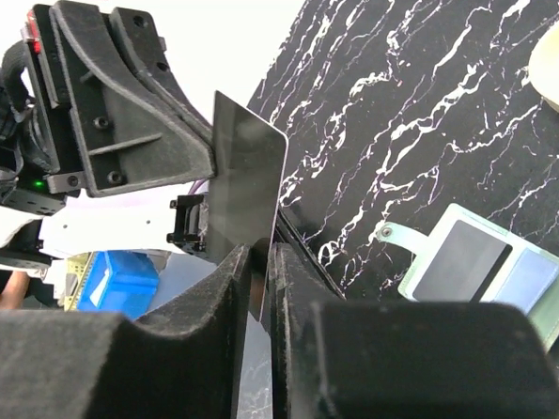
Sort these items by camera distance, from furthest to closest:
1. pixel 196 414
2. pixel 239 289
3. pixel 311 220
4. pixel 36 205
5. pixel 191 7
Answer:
pixel 191 7, pixel 311 220, pixel 36 205, pixel 239 289, pixel 196 414

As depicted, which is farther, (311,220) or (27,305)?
(27,305)

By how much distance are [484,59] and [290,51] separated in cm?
36.0

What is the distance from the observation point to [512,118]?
331 mm

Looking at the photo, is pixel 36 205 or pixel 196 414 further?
pixel 36 205

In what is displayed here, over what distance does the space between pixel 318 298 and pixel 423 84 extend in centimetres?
39.7

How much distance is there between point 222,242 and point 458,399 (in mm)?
145

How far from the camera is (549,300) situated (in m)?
0.24

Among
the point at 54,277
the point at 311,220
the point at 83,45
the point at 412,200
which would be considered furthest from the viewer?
the point at 54,277

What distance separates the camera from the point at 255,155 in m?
0.14

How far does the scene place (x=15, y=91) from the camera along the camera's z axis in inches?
8.95

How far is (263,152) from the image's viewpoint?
136 mm

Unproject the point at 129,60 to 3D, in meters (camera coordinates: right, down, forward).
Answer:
(-0.081, -0.080, 0.197)

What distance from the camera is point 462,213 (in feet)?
1.12

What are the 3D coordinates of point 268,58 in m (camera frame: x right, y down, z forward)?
(-0.021, -0.287, 0.700)

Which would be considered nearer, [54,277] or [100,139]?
[100,139]

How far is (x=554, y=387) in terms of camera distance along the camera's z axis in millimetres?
30

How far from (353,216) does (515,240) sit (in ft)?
0.59

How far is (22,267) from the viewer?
19.63 inches

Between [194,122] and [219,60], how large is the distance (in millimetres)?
564

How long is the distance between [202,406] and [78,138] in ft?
0.56

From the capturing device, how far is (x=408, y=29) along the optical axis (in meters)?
0.45

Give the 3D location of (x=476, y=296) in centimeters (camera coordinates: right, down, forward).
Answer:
(16.9, 7.5, 31.5)
